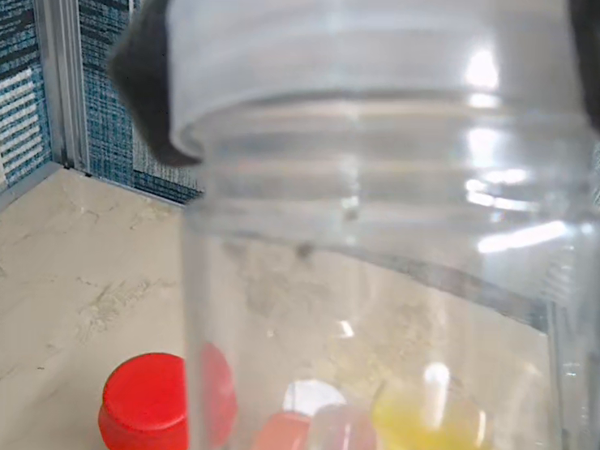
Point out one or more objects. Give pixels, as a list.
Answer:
- translucent lid [366,15]
- clear plastic jar [392,275]

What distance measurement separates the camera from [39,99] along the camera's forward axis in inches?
30.04

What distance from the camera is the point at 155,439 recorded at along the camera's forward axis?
1.238 ft

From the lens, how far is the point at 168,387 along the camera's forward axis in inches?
15.59

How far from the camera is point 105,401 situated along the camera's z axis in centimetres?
38.5

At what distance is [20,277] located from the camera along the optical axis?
60.5cm

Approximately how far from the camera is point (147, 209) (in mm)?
729
